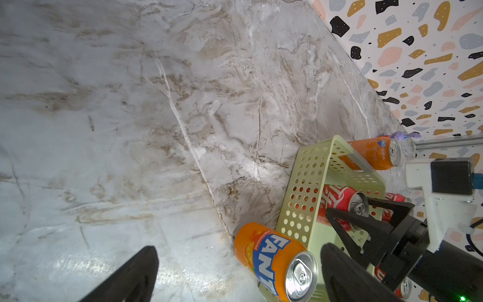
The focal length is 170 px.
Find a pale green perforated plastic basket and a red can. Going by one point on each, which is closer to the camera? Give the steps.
Pale green perforated plastic basket: at (319, 168), depth ≈ 28.9 cm
Red can: at (339, 197), depth ≈ 24.9 cm
Depths: 24.9 < 28.9
Closer: red can
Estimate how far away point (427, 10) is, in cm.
38.7
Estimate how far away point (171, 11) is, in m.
0.25
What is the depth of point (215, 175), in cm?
27.0
